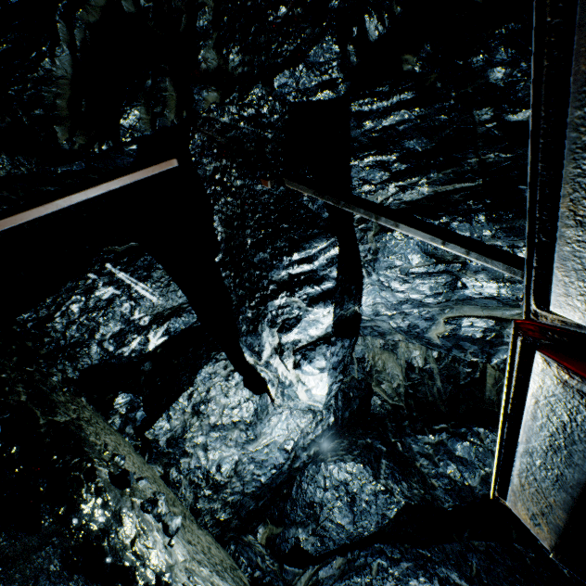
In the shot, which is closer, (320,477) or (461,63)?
(461,63)

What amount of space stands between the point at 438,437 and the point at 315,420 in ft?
11.0

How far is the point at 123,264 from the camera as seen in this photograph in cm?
688

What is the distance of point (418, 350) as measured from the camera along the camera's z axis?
763cm

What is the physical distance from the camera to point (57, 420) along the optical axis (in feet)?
13.6

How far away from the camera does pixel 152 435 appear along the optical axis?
645cm

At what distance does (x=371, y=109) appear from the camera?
164 inches

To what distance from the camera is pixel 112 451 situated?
4785 mm

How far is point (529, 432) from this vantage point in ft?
5.08

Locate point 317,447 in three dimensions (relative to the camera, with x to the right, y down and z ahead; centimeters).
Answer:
(66, 419, 805)

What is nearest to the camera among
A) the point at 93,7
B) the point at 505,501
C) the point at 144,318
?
the point at 505,501

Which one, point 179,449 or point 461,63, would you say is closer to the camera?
point 461,63

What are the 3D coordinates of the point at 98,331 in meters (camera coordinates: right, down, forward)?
(-4.39, 0.87, 6.68)

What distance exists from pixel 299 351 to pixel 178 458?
4.01 meters

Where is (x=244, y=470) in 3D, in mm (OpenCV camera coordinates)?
(-1195, 4354, 7263)

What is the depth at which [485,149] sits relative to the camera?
4135mm

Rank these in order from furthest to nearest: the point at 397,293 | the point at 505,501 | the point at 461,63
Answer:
the point at 397,293 → the point at 461,63 → the point at 505,501

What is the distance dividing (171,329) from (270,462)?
4190 mm

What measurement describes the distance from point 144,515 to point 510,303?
21.4ft

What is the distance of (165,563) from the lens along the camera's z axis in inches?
147

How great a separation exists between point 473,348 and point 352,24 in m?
5.83

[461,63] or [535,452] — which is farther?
[461,63]

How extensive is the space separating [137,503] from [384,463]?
6016mm
